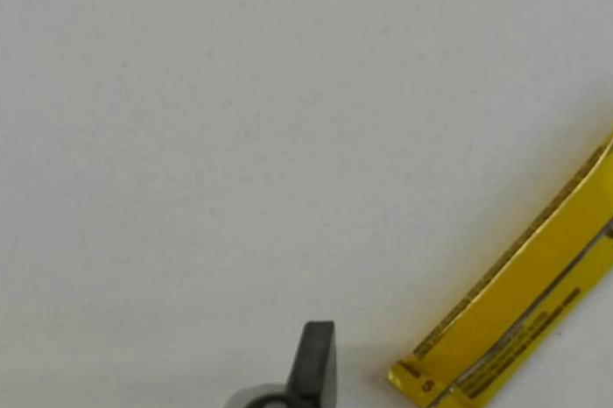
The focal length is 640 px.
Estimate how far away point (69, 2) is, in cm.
15.4
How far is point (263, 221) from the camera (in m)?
0.169
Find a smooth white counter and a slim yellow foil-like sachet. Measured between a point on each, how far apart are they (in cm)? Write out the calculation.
Smooth white counter: pixel (88, 161), depth ~ 16.2 cm
Slim yellow foil-like sachet: pixel (560, 257), depth ~ 17.0 cm
Difference across the image ~ 12.3 cm
Depth difference = 17.0 - 16.2 = 0.8 cm
Straight-line distance = sqrt(difference across the image**2 + depth difference**2) = sqrt(12.3**2 + 0.8**2) = 12.3 cm
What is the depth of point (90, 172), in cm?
16.3
